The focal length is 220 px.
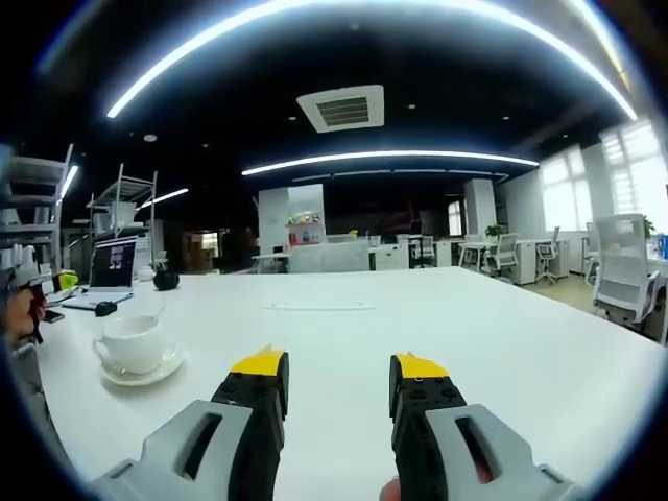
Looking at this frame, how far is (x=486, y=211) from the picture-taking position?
4.686 m

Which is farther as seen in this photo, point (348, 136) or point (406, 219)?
point (406, 219)

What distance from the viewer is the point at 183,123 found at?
78.98 inches

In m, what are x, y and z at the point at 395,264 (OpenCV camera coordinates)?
(0.959, 0.198, 3.629)

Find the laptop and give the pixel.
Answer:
(109,275)

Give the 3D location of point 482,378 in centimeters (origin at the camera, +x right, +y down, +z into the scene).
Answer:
(17.6, 15.3, 19.2)

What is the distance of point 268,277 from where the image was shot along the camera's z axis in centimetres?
109.2

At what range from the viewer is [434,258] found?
5.054 m

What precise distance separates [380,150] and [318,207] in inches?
64.66

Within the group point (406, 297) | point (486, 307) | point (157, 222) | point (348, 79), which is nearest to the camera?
point (486, 307)

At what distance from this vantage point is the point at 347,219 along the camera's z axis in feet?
16.696

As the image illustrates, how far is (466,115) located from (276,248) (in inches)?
202.05

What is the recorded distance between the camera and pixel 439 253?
5037 millimetres

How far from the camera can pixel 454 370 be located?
22.7 centimetres

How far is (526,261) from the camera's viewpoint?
2827 mm

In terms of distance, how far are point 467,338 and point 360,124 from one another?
2934mm

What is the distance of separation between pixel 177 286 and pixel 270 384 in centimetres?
109.2

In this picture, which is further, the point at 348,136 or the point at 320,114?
the point at 348,136
